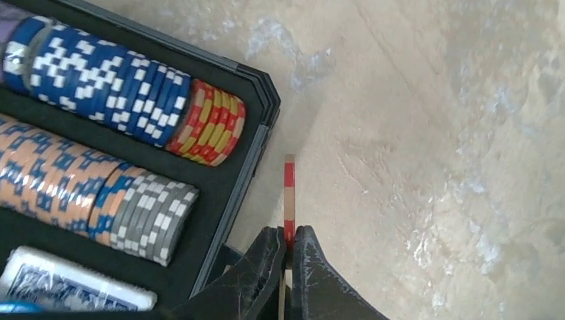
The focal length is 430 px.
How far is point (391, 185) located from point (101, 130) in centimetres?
17.0

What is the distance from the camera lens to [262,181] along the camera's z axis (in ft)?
0.879

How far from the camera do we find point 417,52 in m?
0.286

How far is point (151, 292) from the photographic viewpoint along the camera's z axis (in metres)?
0.203

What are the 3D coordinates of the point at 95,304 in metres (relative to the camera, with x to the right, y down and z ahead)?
(-0.083, 0.064, 0.196)

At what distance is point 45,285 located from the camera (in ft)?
0.645

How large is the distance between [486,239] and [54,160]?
0.250m

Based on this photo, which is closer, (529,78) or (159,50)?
(159,50)

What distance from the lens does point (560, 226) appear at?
10.78 inches

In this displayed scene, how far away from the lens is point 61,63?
20.2cm

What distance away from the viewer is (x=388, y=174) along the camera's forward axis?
0.273 meters

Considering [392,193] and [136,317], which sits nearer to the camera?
[136,317]

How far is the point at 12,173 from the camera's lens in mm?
193

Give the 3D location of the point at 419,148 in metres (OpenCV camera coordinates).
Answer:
(0.090, -0.007, 0.276)

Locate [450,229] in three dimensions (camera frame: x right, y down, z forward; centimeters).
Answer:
(10.9, 4.5, 26.9)

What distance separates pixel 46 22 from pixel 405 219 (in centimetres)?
22.4

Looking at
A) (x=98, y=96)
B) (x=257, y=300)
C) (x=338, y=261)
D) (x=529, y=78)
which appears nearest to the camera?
(x=257, y=300)

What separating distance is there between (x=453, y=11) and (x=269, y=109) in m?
0.164

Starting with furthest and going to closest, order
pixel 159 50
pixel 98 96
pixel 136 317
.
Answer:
pixel 159 50
pixel 98 96
pixel 136 317

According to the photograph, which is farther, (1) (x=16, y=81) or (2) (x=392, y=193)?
(2) (x=392, y=193)

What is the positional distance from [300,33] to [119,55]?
4.76 inches

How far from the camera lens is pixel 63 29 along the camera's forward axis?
210 millimetres

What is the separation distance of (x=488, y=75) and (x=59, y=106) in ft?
0.856
